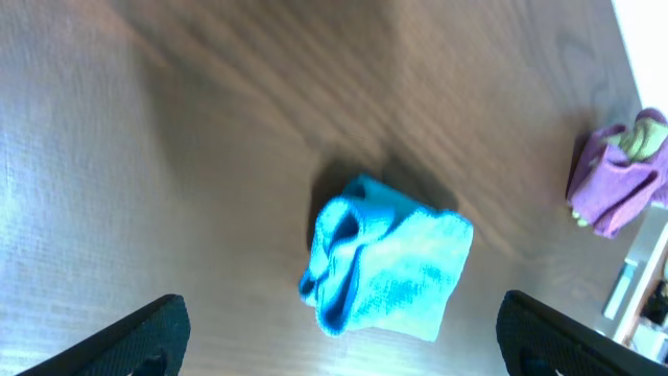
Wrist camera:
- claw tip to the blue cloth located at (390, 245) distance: 15 cm
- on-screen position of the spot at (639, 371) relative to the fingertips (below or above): below
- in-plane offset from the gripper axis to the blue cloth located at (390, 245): 4 cm to the right, 7 cm down
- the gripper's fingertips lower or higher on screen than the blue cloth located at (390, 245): lower
